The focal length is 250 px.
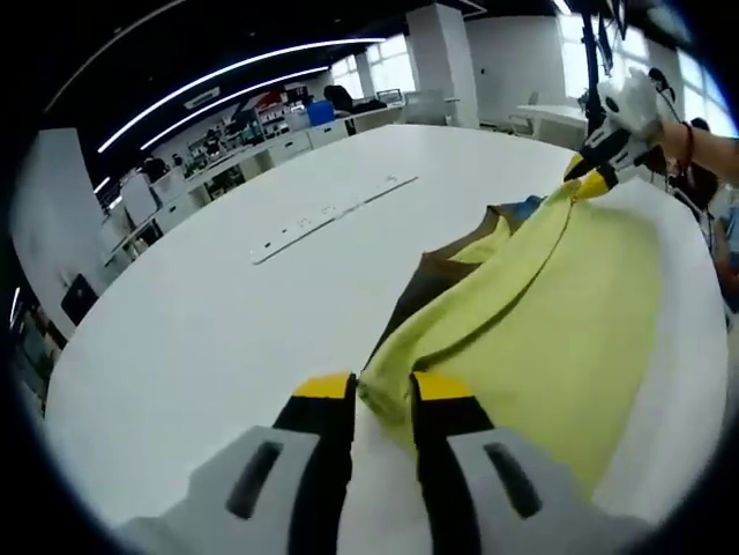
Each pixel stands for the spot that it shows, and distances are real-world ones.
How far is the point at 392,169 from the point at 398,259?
0.920 feet

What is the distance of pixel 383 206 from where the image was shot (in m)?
0.334

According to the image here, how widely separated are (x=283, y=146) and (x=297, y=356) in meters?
2.181

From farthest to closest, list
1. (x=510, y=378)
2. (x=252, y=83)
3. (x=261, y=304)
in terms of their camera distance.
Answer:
(x=252, y=83) > (x=261, y=304) > (x=510, y=378)

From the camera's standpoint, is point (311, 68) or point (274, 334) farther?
point (311, 68)

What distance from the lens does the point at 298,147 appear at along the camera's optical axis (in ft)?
6.269

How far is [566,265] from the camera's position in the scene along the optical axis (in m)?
0.175

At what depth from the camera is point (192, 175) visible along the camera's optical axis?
3.327 metres

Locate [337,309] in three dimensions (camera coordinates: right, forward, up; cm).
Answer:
(-3.7, 20.7, -3.2)

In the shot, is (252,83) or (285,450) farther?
(252,83)

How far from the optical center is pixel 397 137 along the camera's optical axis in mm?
694

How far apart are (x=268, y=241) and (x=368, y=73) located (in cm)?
667.5

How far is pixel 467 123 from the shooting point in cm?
351.9

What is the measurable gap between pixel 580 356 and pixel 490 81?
5271 mm

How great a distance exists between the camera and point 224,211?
520 mm

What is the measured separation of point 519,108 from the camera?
4.867 feet

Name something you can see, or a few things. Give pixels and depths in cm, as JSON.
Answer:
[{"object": "white table", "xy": [231, 324], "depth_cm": 21.6}, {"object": "thin pale strip", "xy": [335, 216], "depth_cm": 33.7}, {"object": "yellow-green garment", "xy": [554, 301], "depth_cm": 15.2}]

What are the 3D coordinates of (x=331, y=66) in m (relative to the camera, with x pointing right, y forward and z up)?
(-1.400, 5.034, 5.910)
